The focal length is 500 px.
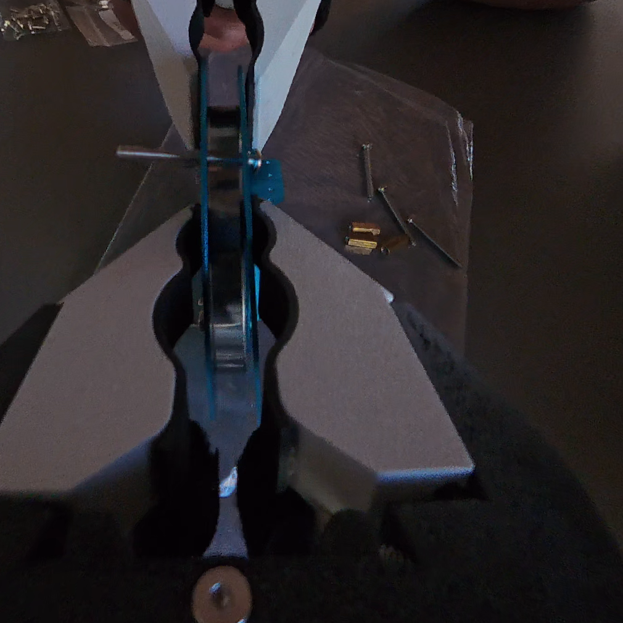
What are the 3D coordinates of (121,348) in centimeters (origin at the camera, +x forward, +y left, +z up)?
(8.2, 3.3, -0.6)

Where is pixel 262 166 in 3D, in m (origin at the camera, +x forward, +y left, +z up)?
(0.160, 0.018, 0.049)

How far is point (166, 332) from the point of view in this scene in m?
0.09

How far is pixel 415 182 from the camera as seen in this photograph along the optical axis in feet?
0.96

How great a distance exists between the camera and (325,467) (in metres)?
0.07

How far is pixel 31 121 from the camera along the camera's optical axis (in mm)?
229

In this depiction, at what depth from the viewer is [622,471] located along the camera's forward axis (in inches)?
10.14

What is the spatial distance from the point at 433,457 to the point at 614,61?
0.45m

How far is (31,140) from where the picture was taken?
22.5cm

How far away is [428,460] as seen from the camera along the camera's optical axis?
0.07 m

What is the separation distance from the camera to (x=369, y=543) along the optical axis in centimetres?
6.4
